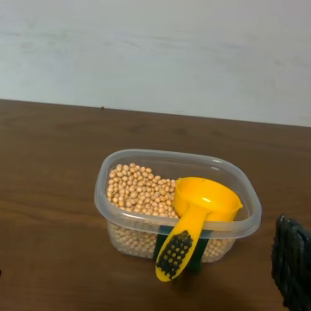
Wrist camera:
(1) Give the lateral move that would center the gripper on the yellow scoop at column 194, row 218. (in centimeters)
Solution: 6 cm right.
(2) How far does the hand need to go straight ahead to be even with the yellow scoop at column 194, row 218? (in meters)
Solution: Something like 0.12 m.
